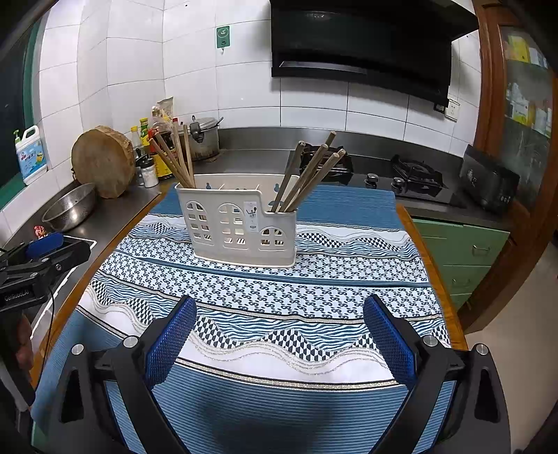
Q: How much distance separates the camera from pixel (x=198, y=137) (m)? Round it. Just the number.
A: 0.74
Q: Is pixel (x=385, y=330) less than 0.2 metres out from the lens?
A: yes
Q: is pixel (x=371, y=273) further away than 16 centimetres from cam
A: yes
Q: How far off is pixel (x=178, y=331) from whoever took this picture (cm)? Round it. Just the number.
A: 9
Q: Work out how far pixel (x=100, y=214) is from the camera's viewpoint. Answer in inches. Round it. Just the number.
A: 23
